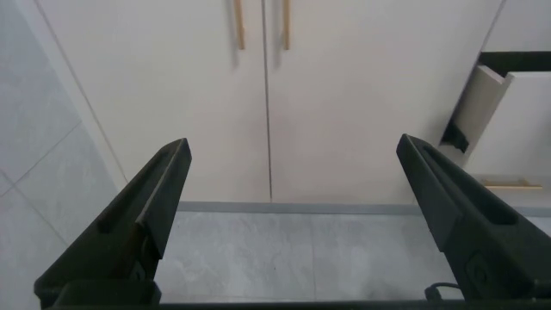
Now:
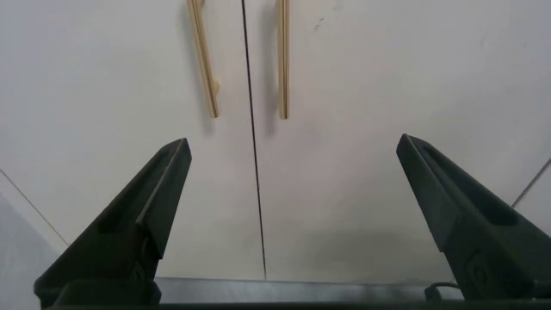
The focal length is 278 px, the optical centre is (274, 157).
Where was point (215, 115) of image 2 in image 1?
[242, 47]
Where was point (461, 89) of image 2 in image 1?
[391, 28]
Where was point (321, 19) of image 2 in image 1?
out of view
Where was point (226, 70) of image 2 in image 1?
[252, 15]
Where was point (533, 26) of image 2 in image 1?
out of view
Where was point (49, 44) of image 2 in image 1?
out of view
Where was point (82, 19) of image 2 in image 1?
out of view
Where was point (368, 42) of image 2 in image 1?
out of view
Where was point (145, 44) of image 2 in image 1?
out of view
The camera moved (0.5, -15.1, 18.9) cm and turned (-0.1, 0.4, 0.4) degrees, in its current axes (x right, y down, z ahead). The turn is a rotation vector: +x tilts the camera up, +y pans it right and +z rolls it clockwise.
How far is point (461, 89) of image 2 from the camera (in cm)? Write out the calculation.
Same point in image 1: (391, 28)
Lens distortion: small
Corrected for the turn = (391, 28) rotated by (0.1, -0.4, -0.4) degrees = (388, 27)
Parallax in x = 388 - 461 = -73 px
Pixels from centre = 388 - 274 = 114 px
Depth = (focal length · move right - pixels from centre · move ahead) / parallax = (278 · 0.5 - 114 · 18.9) / (-73) = (139 - 2154.6) / (-73) = -2015.6 / (-73) = 27.6 cm
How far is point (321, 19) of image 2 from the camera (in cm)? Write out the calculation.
Same point in image 1: out of view, so can't triangulate
Estimated depth ≈ 23.3 cm
